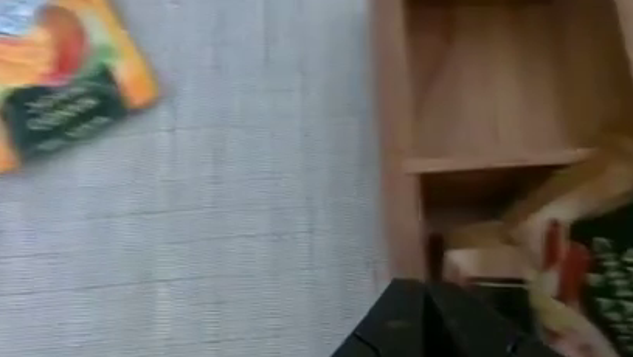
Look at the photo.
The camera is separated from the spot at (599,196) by 10.1 cm.
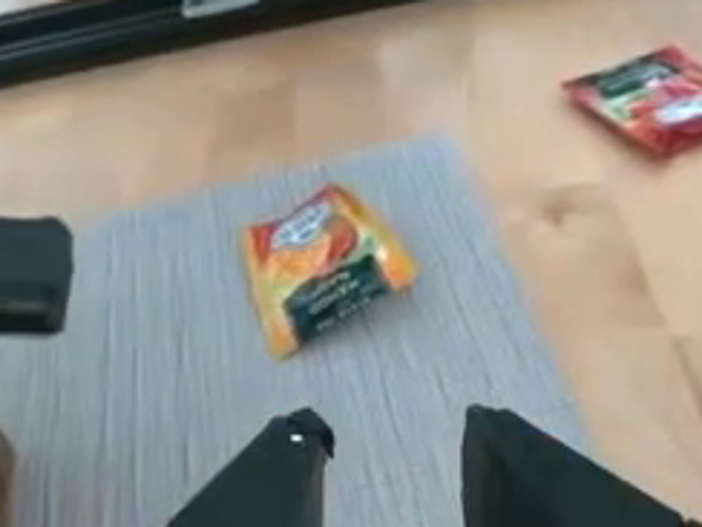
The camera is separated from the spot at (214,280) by 41.2 cm.
